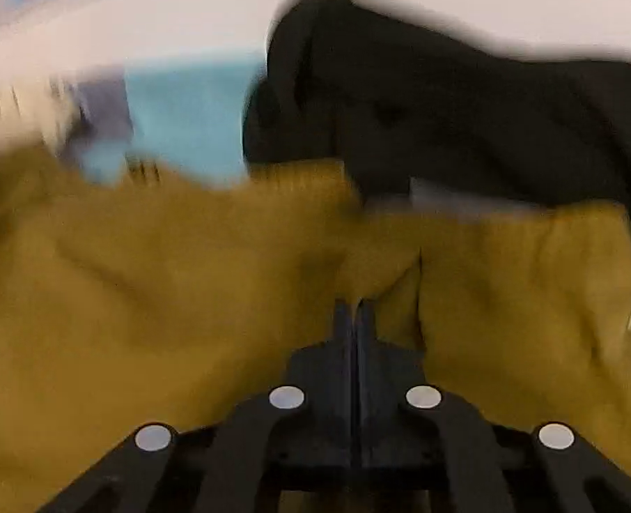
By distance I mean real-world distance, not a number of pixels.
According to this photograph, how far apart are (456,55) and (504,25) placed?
84 mm

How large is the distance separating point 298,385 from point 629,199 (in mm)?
193

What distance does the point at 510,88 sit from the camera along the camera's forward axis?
19.3 centimetres

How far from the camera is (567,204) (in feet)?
0.617

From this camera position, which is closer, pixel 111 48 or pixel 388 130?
pixel 388 130

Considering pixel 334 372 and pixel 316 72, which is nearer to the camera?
pixel 334 372

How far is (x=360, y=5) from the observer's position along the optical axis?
0.220 metres

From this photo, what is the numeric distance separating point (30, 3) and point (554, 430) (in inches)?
22.74

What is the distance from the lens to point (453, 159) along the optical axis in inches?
8.74

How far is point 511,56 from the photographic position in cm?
19.7

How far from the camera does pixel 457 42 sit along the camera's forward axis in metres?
0.203

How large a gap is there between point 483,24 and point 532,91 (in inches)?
3.68

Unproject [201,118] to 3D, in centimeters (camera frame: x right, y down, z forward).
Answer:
(-9.7, -11.3, 33.6)

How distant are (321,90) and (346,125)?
0.027 meters

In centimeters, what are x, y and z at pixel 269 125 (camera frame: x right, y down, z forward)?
(-2.9, -7.9, 25.1)

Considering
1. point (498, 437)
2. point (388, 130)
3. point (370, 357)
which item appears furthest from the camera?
point (388, 130)

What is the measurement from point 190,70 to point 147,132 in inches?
2.82

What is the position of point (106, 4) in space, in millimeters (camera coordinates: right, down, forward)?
(-212, -238, 330)

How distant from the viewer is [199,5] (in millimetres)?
303

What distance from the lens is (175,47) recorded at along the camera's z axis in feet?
1.110

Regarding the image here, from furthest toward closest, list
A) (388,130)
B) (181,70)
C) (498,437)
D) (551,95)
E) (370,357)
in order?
(181,70) → (388,130) → (551,95) → (370,357) → (498,437)

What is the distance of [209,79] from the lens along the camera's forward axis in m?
0.321

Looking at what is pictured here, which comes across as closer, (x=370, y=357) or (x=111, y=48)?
(x=370, y=357)
